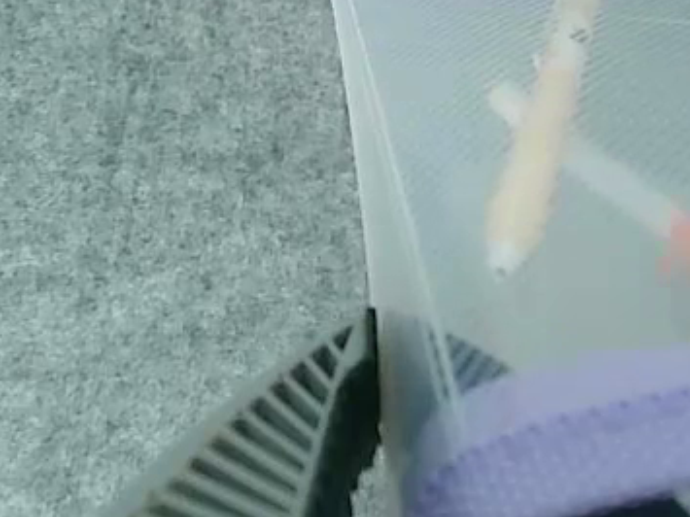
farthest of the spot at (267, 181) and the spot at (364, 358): the spot at (267, 181)
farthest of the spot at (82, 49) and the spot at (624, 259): the spot at (82, 49)
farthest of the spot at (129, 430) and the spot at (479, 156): the spot at (129, 430)
